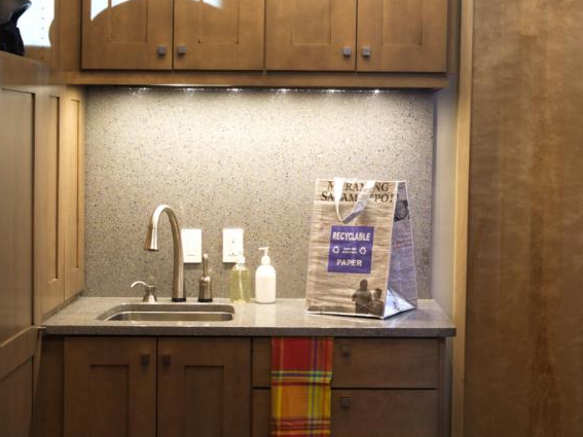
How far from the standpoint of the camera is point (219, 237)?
4316mm

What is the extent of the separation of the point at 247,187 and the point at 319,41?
665 millimetres

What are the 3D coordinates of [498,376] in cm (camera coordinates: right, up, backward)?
(79, -61, -435)

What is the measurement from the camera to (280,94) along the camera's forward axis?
4.29 metres

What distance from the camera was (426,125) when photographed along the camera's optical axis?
4300 millimetres

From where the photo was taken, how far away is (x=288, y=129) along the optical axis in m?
4.31

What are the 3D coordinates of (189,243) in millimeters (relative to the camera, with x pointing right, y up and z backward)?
(-377, -92, -4286)

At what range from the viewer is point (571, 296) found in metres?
4.33

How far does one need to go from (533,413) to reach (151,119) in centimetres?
183

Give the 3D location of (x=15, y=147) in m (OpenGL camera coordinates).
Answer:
(-0.79, 0.20, -3.34)

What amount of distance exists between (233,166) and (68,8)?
83 cm

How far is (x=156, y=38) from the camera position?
3.94 metres

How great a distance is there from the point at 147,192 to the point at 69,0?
2.55 ft

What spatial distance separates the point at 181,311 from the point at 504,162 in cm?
133

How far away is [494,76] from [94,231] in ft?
5.29

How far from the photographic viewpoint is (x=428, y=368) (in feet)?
12.3

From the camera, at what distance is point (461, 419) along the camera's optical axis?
4319 mm

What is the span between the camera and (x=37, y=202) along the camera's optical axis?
141 inches
